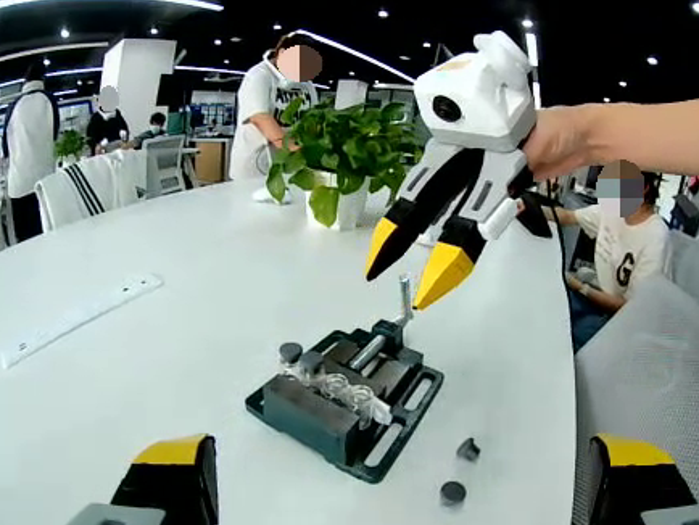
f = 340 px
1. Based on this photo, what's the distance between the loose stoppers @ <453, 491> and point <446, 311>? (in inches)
11.8
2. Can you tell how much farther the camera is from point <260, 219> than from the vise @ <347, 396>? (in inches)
22.5
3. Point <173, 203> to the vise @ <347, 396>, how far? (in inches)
36.3
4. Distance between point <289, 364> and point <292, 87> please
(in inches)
65.2
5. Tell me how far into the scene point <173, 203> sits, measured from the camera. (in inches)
36.7
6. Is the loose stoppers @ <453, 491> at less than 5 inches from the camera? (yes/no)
No.
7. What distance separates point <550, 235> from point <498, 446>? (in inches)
35.6
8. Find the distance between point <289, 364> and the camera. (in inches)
10.2
